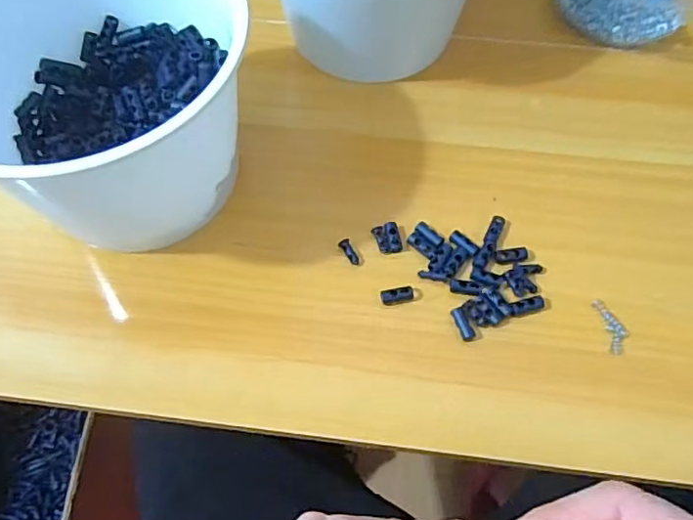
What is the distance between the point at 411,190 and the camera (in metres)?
0.36

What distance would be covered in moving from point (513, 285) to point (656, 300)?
0.08 m

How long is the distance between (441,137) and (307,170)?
94 millimetres

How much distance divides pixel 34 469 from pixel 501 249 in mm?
660

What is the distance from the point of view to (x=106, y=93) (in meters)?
0.36

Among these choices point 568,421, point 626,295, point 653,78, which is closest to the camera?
point 568,421

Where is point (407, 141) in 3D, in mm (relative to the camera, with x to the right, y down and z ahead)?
(41, -80, 385)

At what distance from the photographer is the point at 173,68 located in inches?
13.81

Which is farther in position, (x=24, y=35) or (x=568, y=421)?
(x=24, y=35)

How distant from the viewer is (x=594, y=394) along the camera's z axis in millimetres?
305

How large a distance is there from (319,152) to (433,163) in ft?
0.25

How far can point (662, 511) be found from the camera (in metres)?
0.18

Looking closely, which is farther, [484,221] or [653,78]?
[653,78]

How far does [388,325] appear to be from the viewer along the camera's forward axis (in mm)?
327

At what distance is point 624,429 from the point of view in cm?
29.7

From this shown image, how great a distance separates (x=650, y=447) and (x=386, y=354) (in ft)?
0.47

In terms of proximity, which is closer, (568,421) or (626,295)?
(568,421)

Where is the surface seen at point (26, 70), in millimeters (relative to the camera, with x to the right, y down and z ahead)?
(-192, -114, 343)

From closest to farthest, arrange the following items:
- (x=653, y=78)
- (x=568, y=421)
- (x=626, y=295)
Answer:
(x=568, y=421) < (x=626, y=295) < (x=653, y=78)

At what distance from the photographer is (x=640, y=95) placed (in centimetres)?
42.0

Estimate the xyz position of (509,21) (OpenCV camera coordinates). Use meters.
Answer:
(0.135, -0.197, 0.468)

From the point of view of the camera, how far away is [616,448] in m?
0.29

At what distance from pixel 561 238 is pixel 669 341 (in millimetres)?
82
